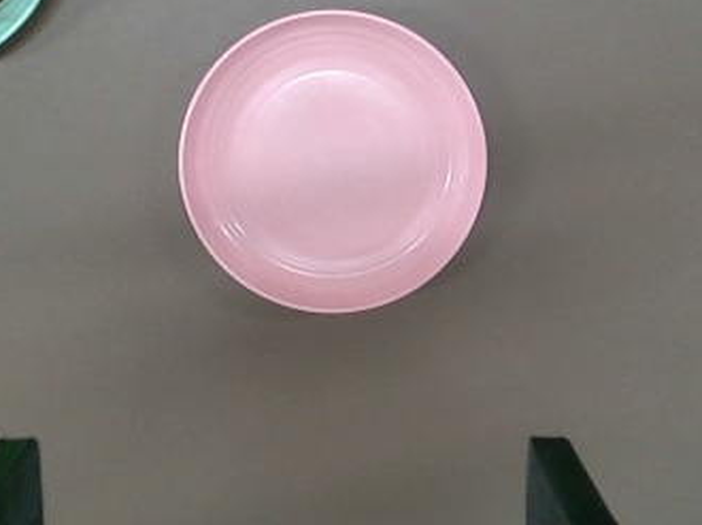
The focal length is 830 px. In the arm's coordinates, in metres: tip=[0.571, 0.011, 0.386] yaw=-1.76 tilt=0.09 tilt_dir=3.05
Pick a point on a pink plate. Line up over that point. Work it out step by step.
Pink plate: at (335, 147)
Spot straight below the gripper: (318, 137)
Error right in the image ≈ 0.012 m
Error up in the image ≈ -0.007 m
Image right, in the arm's axes = (cos(yaw), sin(yaw)) = (cos(-1.76), sin(-1.76)) = (-0.188, -0.982)
Image up, in the arm's axes = (-sin(yaw), cos(yaw)) = (0.982, -0.188)
Move = error right · image right + error up · image up = 0.012 · (-0.188, -0.982) + (-0.007) · (0.982, -0.188) = (-0.009, -0.010) m
New position = tip + move = (0.571, 0.011) + (-0.009, -0.010) = (0.562, 0.001) m
Length of the move = √((-0.009)² + (-0.010)²) = 0.013 m
Lined up to begin with (within 0.02 m)? 0.013 < 0.02, so yes
